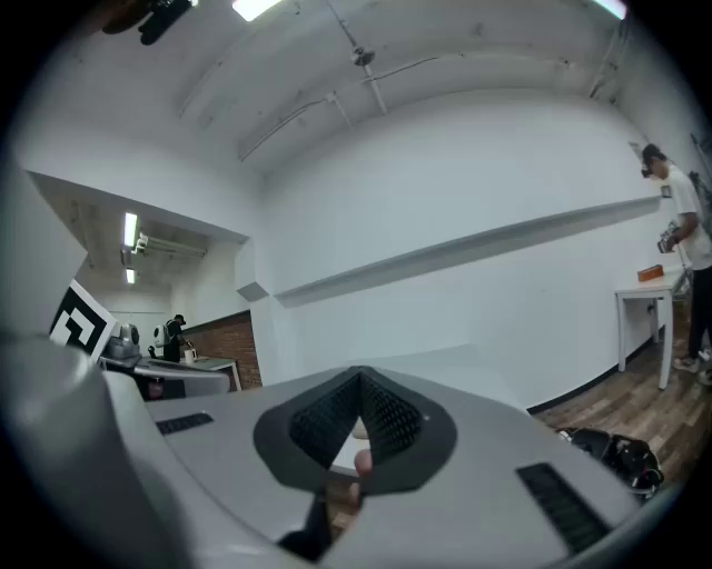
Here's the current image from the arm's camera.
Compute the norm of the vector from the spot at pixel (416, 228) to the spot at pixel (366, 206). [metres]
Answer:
0.49 meters
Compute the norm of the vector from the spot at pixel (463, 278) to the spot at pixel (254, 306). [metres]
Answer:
2.16 meters
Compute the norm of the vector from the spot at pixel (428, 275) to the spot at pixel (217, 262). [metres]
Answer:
3.26 meters
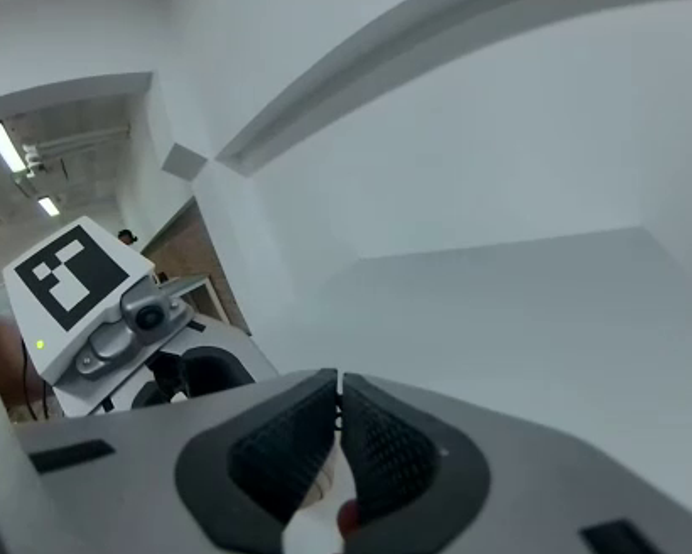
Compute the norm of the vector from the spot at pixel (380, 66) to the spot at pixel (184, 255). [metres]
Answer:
2.99 meters
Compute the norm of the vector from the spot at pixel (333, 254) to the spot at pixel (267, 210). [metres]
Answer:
0.52 meters
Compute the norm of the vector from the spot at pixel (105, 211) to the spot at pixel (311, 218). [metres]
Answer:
5.44 meters
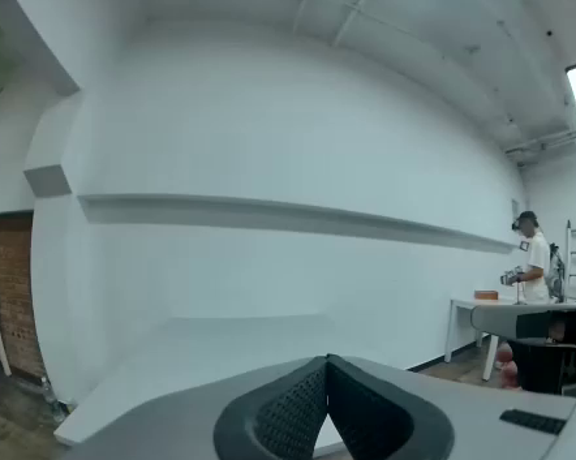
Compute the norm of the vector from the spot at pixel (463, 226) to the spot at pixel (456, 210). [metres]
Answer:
0.20 meters
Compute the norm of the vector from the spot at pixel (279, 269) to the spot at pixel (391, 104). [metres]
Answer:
1.88 meters
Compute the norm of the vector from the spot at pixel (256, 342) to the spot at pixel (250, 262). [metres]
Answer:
0.57 meters
